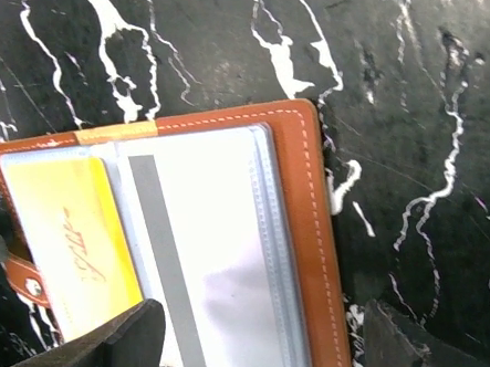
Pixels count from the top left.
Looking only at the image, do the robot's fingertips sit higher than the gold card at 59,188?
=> No.
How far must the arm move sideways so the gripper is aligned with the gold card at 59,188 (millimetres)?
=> 79 millimetres to the left, approximately.
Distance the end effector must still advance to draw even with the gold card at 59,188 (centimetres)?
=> Around 5.6 centimetres forward.
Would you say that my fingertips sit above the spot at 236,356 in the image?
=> Yes.
